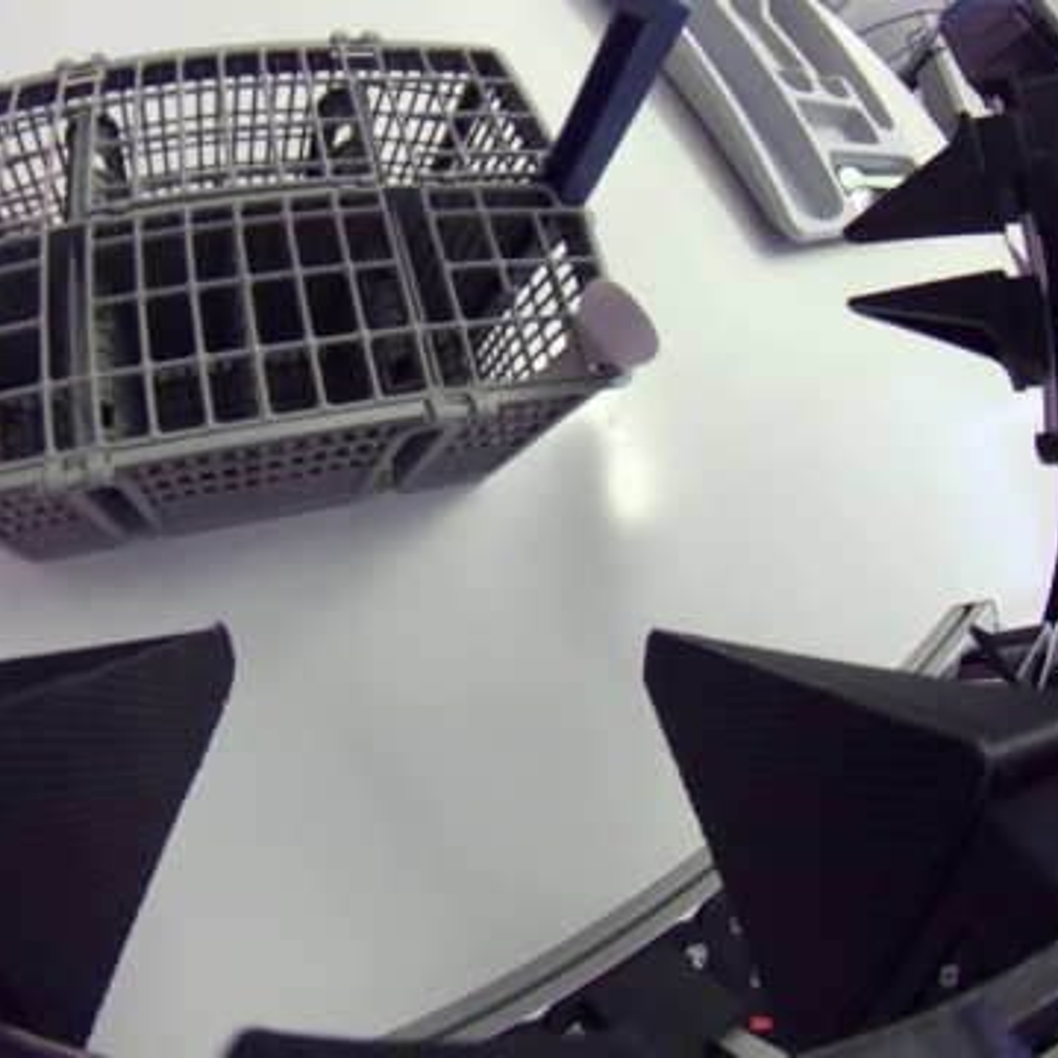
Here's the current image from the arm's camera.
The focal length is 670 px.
Operator: Before the grasp: does the shiny metal spoon fit within a 0.55in grip aperture? Yes or no?
Robot: no
